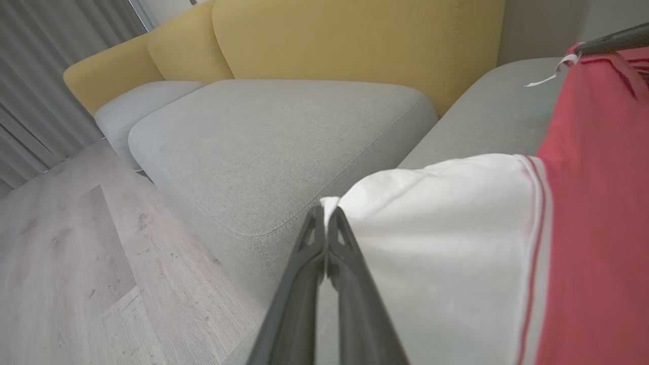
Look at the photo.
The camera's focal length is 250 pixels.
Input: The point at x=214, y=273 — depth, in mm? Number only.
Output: 769
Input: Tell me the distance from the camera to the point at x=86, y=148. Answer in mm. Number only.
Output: 2343
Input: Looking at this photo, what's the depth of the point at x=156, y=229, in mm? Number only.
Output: 1024
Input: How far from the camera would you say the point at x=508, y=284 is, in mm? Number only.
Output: 177
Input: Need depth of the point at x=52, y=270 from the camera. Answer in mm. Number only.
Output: 1007
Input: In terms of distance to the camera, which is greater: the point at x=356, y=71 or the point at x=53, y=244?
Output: point at x=53, y=244
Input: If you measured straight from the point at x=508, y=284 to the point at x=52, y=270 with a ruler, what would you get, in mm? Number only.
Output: 1581
